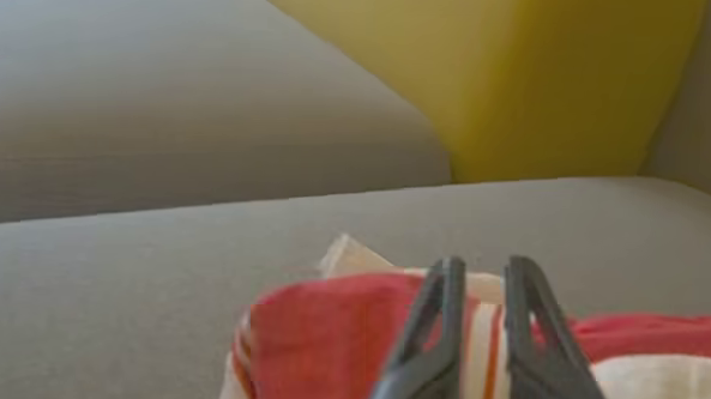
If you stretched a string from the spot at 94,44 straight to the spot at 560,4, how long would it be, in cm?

Approximately 53.0 cm.

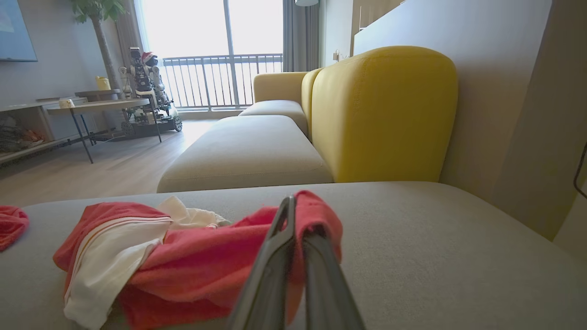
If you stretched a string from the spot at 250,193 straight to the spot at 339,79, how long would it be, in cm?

Approximately 45.4 cm.

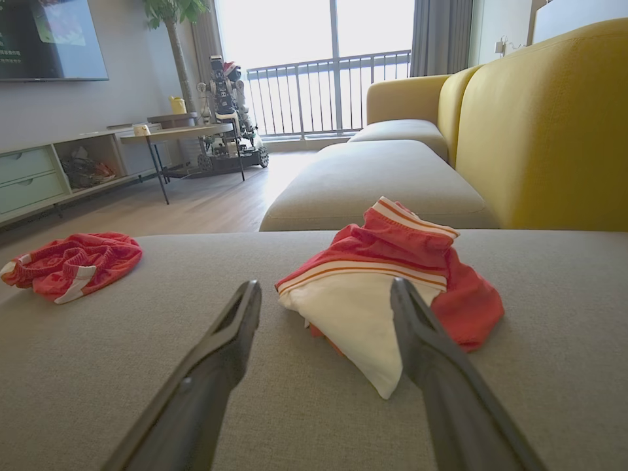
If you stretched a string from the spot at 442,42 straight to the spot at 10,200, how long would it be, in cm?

Approximately 340.9 cm.

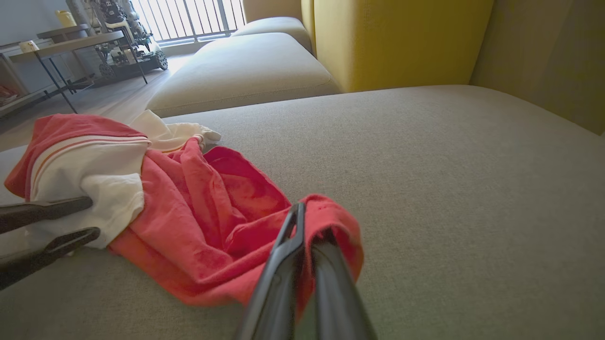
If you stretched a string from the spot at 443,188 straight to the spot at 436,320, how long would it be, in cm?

Approximately 11.5 cm.

